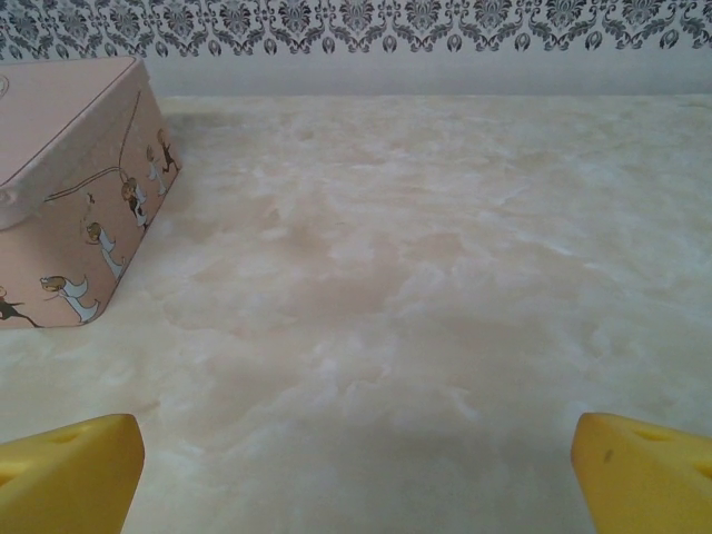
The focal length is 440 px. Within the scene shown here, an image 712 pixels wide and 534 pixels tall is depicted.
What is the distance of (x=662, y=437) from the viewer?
0.255 feet

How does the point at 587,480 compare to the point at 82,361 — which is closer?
the point at 587,480

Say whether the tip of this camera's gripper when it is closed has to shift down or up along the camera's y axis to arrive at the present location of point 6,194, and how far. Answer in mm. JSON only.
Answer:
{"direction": "up", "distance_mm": 69}

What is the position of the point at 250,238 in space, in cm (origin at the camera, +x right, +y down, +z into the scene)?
(-6.9, -2.2, 28.6)

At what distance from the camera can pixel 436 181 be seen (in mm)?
316

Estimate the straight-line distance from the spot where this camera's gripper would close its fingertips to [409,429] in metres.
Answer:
0.10

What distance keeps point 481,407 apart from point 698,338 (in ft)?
0.38

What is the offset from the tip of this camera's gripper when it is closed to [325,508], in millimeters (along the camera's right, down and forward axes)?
(-12, 56, 74)

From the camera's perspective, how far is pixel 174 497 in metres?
0.17

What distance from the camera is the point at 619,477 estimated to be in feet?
0.26

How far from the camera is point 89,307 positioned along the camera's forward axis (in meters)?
0.24

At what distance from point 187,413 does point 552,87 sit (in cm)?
41.5

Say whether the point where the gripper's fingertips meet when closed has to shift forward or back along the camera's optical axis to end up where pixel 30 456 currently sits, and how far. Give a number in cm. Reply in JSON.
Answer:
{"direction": "back", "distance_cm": 2.2}

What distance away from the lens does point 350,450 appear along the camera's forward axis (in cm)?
18.3

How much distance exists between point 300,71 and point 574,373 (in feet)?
1.26

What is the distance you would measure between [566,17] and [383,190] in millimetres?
236

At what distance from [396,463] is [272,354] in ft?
0.27

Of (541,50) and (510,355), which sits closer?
(510,355)

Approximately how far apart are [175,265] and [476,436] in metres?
0.20

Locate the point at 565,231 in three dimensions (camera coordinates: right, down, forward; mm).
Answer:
(129, -25, 269)

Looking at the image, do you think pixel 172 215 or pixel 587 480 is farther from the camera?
pixel 172 215

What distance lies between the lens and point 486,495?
0.17 meters

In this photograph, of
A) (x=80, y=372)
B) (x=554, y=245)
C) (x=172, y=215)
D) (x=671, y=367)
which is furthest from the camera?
(x=172, y=215)

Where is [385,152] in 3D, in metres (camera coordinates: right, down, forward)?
(0.023, -0.095, 0.351)

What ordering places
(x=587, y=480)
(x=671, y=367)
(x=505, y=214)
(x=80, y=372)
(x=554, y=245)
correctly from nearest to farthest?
(x=587, y=480), (x=671, y=367), (x=80, y=372), (x=554, y=245), (x=505, y=214)

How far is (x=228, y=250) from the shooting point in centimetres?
28.0

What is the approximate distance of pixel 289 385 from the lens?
8.14 inches
